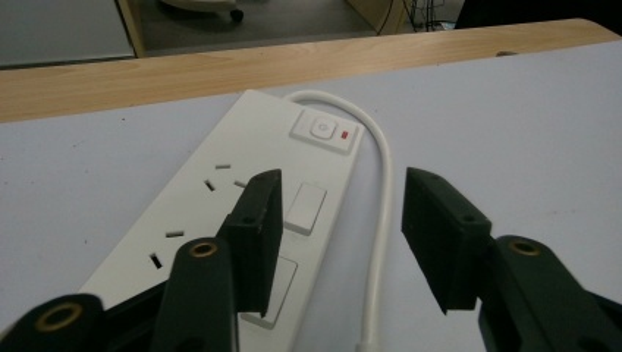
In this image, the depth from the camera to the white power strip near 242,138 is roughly 18.6 cm.
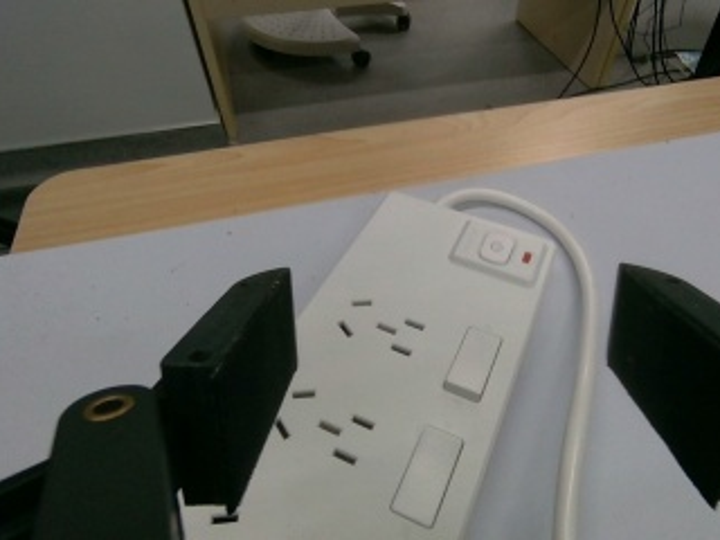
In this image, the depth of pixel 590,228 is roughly 25.6 cm.
